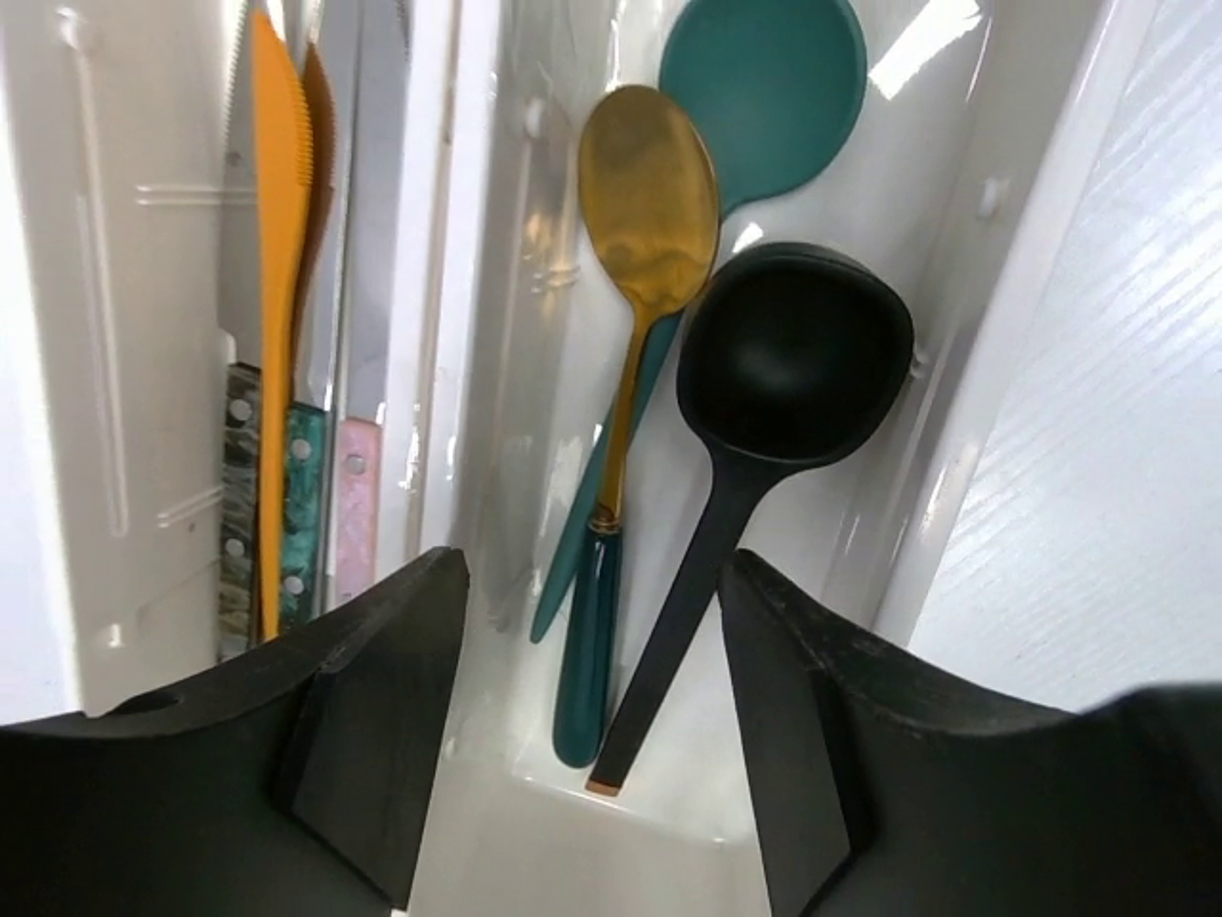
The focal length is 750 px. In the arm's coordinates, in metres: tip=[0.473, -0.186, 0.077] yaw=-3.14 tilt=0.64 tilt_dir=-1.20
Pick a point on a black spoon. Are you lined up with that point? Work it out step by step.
Black spoon: pixel (785, 365)
Going straight down, the gripper lands at: (644, 475)
Offset right in the picture: about 0.036 m
Offset up in the picture: about 0.034 m
Picture right, in the arm's axes = (cos(yaw), sin(yaw)) = (cos(-3.14), sin(-3.14)) = (-1.000, -0.002)
Picture up, in the arm's axes = (-sin(yaw), cos(yaw)) = (0.002, -1.000)
Move = offset right * picture right + offset up * picture up = 0.036 * (-1.000, -0.002) + 0.034 * (0.002, -1.000) = (-0.036, -0.034) m
New position = tip + move = (0.473, -0.186) + (-0.036, -0.034) = (0.437, -0.220) m
Length of the move = sqrt((-0.036)^2 + (-0.034)^2) = 0.050 m
Lined up (within 0.02 m)? 0.050 >= 0.02, so no
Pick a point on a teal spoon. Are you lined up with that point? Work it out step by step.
Teal spoon: pixel (764, 77)
Going straight down, the gripper lands at: (644, 475)
Offset right in the picture: about 0.028 m
Offset up in the picture: about 0.091 m
Picture right, in the arm's axes = (cos(yaw), sin(yaw)) = (cos(-3.14), sin(-3.14)) = (-1.000, -0.002)
Picture up, in the arm's axes = (-sin(yaw), cos(yaw)) = (0.002, -1.000)
Move = offset right * picture right + offset up * picture up = 0.028 * (-1.000, -0.002) + 0.091 * (0.002, -1.000) = (-0.028, -0.091) m
New position = tip + move = (0.473, -0.186) + (-0.028, -0.091) = (0.445, -0.277) m
Length of the move = sqrt((-0.028)^2 + (-0.091)^2) = 0.095 m
Lined up (within 0.02 m)? 0.095 >= 0.02, so no
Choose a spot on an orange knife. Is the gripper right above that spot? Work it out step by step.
Orange knife: pixel (277, 287)
Going straight down, the gripper lands at: (644, 475)
Offset right in the picture: about -0.095 m
Offset up in the picture: about 0.048 m
Picture right, in the arm's axes = (cos(yaw), sin(yaw)) = (cos(-3.14), sin(-3.14)) = (-1.000, -0.002)
Picture up, in the arm's axes = (-sin(yaw), cos(yaw)) = (0.002, -1.000)
Move = offset right * picture right + offset up * picture up = -0.095 * (-1.000, -0.002) + 0.048 * (0.002, -1.000) = (0.095, -0.048) m
New position = tip + move = (0.473, -0.186) + (0.095, -0.048) = (0.568, -0.234) m
Length of the move = sqrt(0.095^2 + (-0.048)^2) = 0.106 m
Lined up (within 0.02 m)? 0.106 >= 0.02, so no
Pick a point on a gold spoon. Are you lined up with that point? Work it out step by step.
Gold spoon: pixel (648, 182)
Going straight down, the gripper lands at: (644, 475)
Offset right in the picture: about 0.005 m
Offset up in the picture: about 0.071 m
Picture right, in the arm's axes = (cos(yaw), sin(yaw)) = (cos(-3.14), sin(-3.14)) = (-1.000, -0.002)
Picture up, in the arm's axes = (-sin(yaw), cos(yaw)) = (0.002, -1.000)
Move = offset right * picture right + offset up * picture up = 0.005 * (-1.000, -0.002) + 0.071 * (0.002, -1.000) = (-0.005, -0.071) m
New position = tip + move = (0.473, -0.186) + (-0.005, -0.071) = (0.468, -0.257) m
Length of the move = sqrt((-0.005)^2 + (-0.071)^2) = 0.071 m
Lined up (within 0.02 m)? 0.071 >= 0.02, so no
